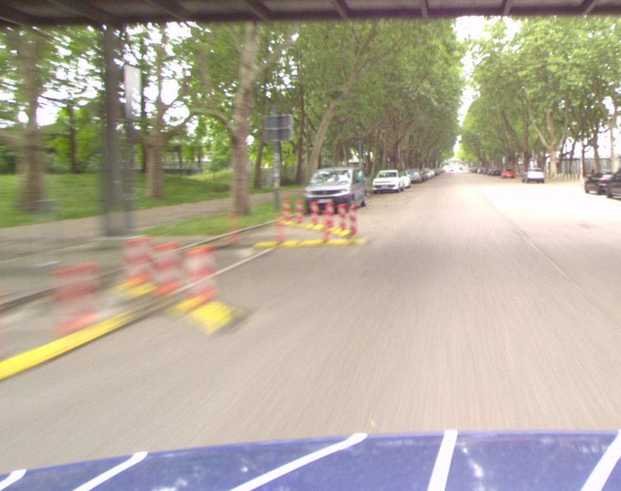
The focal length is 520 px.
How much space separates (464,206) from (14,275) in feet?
47.7

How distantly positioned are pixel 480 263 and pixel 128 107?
27.5ft

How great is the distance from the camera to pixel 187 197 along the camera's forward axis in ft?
95.3

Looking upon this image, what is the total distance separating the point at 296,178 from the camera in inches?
2028

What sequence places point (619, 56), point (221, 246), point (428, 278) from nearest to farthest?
1. point (428, 278)
2. point (221, 246)
3. point (619, 56)

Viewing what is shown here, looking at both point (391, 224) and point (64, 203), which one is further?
point (64, 203)

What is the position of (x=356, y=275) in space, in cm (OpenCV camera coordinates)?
(85, 48, 868)

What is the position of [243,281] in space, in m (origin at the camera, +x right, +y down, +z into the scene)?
(-0.91, 0.54, 9.09)

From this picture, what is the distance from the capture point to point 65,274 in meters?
11.0

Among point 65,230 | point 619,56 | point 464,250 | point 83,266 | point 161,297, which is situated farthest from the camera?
point 619,56

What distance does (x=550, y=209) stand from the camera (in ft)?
58.3

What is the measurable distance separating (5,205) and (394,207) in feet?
48.6

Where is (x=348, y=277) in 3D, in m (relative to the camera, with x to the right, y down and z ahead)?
(0.71, 0.50, 8.51)

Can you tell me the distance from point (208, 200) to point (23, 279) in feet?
62.0

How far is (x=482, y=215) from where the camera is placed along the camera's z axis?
16.6 meters

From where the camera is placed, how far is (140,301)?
25.8ft

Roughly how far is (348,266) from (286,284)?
1.44 m

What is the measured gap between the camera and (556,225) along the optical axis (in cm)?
1302

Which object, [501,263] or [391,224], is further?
[391,224]

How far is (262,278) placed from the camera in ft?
30.4

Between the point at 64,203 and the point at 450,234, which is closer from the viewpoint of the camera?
the point at 450,234

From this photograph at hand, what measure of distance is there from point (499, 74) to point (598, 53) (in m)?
11.6

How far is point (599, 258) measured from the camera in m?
8.24
